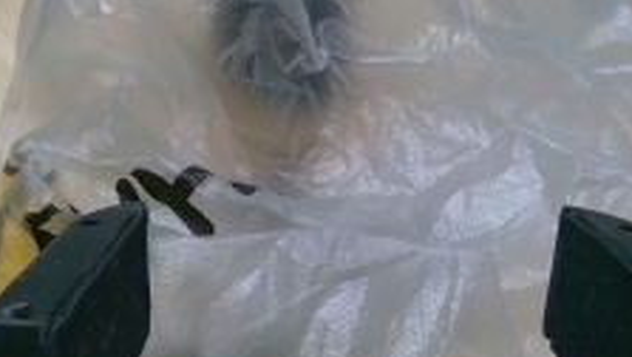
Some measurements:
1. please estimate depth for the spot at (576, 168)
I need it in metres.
about 0.244 metres
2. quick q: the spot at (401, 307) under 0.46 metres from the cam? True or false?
true
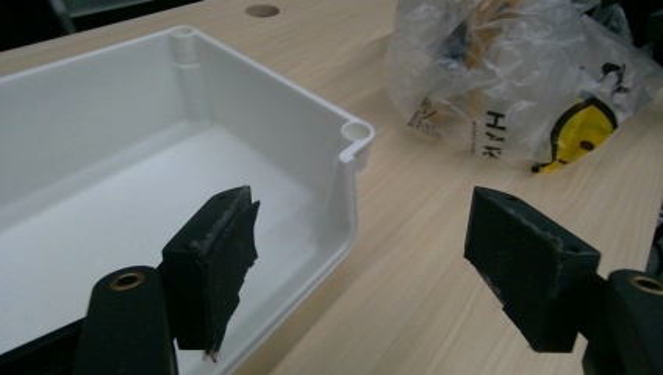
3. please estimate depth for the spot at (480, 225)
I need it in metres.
about 0.093 metres
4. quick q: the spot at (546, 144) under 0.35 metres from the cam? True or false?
true
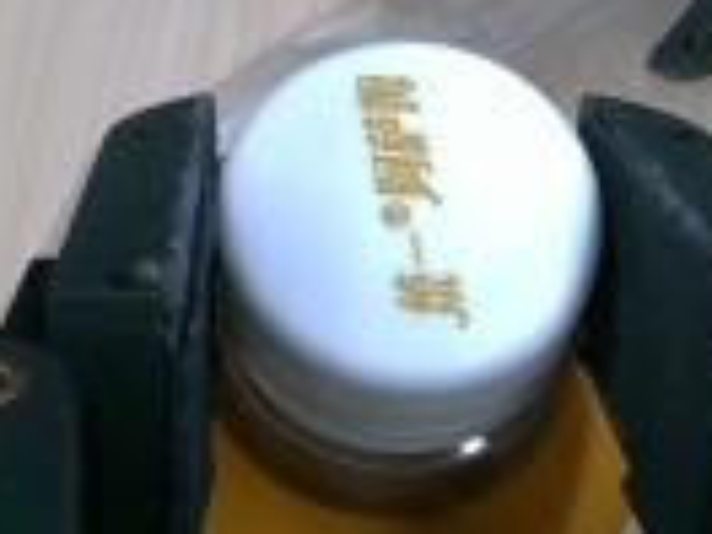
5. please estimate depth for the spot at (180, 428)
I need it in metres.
about 0.079 metres
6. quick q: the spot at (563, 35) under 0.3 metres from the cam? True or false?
false
